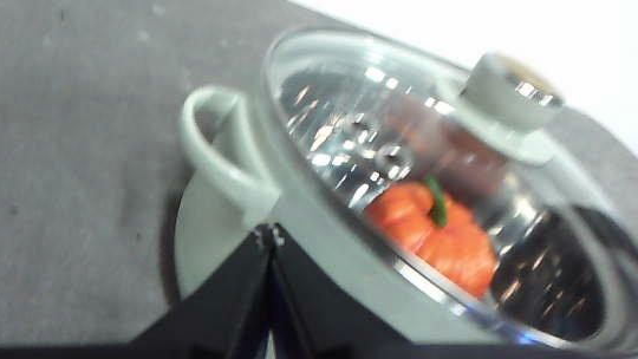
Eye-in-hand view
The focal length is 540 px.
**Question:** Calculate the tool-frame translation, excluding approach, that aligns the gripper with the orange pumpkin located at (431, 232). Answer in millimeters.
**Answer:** 90 mm right, 84 mm down

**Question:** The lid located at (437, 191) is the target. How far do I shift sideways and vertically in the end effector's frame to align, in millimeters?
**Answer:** 98 mm right, 69 mm down

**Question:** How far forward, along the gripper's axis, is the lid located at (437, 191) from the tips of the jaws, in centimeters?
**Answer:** 16.5 cm

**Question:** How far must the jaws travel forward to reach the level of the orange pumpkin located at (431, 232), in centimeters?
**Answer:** 14.5 cm

